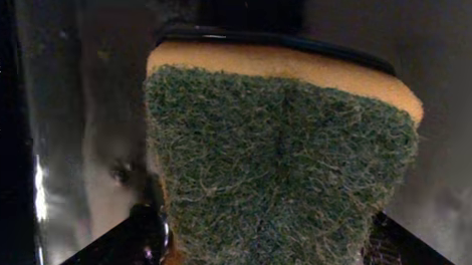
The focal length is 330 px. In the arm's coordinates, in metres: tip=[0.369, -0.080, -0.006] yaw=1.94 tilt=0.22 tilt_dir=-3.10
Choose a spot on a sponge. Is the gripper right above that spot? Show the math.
Sponge: pixel (278, 192)
Spot straight below the gripper: (257, 225)
Error right in the image ≈ 0.004 m
Error up in the image ≈ 0.019 m
Image right, in the arm's axes = (cos(yaw), sin(yaw)) = (cos(1.94), sin(1.94)) = (-0.361, 0.933)
Image up, in the arm's axes = (-sin(yaw), cos(yaw)) = (-0.933, -0.361)
Move = error right * image right + error up * image up = 0.004 * (-0.361, 0.933) + 0.019 * (-0.933, -0.361) = (-0.019, -0.003) m
Goal = tip + move = (0.369, -0.080) + (-0.019, -0.003) = (0.350, -0.083) m
Distance to move = sqrt((-0.019)^2 + (-0.003)^2) = 0.019 m
Lined up (within 0.02 m)? 0.019 < 0.02, so yes
